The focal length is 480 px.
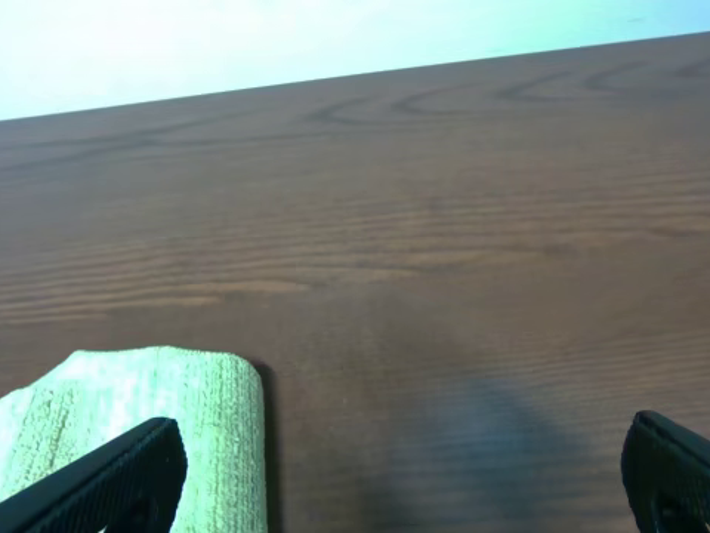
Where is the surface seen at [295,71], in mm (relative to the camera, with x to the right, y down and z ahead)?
(-72, -235, 588)

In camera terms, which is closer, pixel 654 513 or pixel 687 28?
pixel 654 513

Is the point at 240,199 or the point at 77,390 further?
the point at 240,199

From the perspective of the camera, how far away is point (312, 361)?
0.28 m

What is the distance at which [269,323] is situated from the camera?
310mm

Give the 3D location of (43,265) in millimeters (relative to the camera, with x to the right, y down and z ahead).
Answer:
(-238, -1, 386)

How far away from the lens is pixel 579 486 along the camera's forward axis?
0.21 m

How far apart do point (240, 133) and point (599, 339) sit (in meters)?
0.40

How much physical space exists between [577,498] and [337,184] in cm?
29.5

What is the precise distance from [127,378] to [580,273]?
269 millimetres

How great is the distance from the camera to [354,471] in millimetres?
232

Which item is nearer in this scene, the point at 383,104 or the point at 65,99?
the point at 383,104

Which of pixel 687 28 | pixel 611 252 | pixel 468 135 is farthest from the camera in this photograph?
pixel 687 28

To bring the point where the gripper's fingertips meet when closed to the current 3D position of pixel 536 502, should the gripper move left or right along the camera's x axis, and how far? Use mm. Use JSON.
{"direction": "right", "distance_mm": 74}

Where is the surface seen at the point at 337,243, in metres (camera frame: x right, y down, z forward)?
(-0.012, -0.017, 0.357)

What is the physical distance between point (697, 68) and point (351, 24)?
38.6cm

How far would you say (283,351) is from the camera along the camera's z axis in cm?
29.1

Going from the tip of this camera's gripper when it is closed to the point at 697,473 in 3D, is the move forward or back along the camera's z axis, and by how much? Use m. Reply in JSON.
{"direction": "back", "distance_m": 0.027}

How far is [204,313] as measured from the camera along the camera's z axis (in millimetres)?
325

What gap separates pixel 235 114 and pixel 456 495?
46.1cm

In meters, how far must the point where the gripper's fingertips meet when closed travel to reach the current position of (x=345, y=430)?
0.16

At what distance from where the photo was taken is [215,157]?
0.48m

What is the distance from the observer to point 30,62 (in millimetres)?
571

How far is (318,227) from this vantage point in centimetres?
37.5

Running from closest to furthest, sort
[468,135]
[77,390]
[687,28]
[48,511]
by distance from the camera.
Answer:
1. [48,511]
2. [77,390]
3. [468,135]
4. [687,28]

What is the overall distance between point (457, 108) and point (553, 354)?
310 millimetres

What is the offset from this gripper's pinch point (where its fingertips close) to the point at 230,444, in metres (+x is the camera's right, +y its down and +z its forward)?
(-0.061, 0.044, 0.119)
